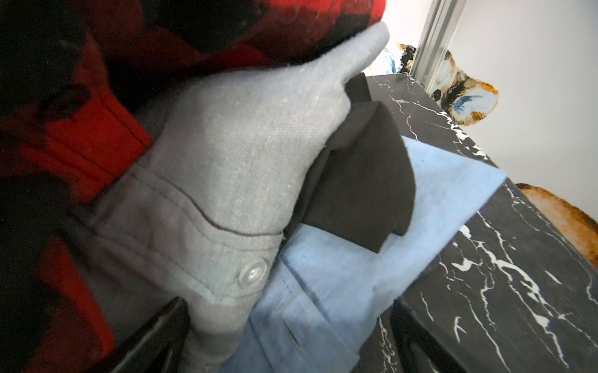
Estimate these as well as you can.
The camera's distance to pixel x=266, y=151 comes out to 8.1 centimetres.
The estimated distance from pixel x=486, y=235 to pixel x=517, y=197 is 6.4 centimetres.
When pixel x=504, y=356 and pixel x=501, y=85 are compared by distance to the camera, the closer is pixel x=504, y=356.
From pixel x=504, y=356 to pixel x=501, y=85 it is 30.5 centimetres.
